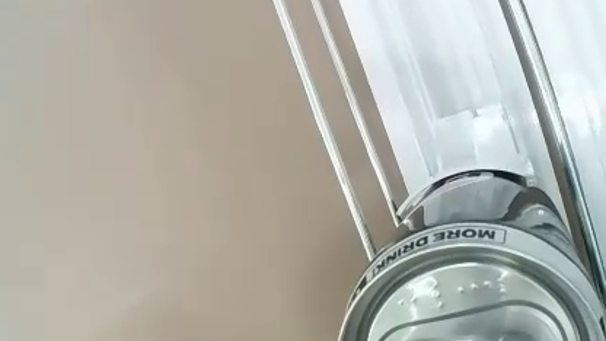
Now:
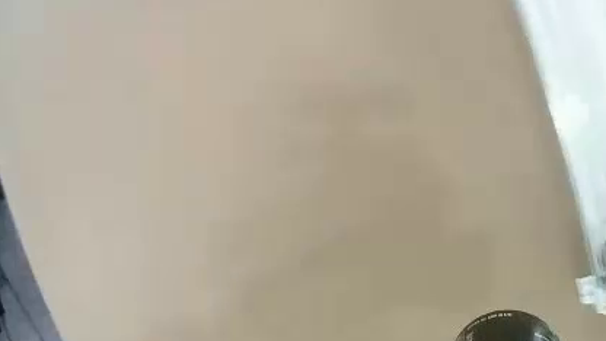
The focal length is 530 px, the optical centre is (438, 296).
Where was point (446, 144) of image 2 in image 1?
[236, 184]
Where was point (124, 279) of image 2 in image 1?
out of view
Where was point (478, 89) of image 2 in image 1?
[269, 98]
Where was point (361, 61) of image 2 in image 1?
[130, 83]
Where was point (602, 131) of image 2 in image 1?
[460, 143]
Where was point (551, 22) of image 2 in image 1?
out of view
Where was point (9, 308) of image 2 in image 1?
hidden
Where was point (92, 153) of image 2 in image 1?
out of view
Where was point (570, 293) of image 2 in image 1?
out of view
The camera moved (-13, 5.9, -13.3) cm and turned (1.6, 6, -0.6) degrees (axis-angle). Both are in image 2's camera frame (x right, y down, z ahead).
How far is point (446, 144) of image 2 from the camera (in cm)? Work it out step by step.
In image 1: (236, 184)
Lens distortion: too large to triangulate
Depth ≈ 36.8 cm
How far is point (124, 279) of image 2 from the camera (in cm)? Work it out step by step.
In image 1: out of view, so can't triangulate
Depth ≈ 41.1 cm
